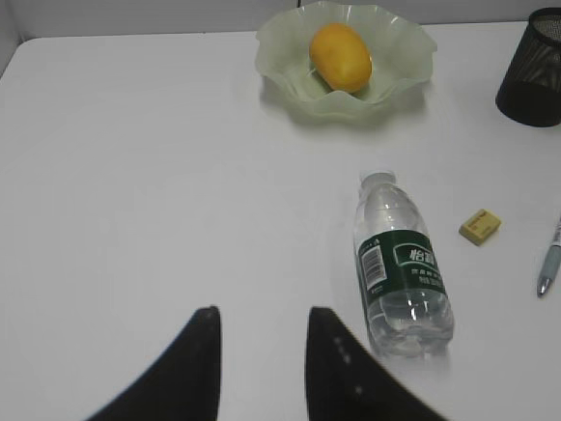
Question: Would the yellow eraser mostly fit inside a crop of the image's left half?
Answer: no

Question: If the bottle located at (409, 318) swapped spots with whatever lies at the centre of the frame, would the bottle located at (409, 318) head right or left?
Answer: left

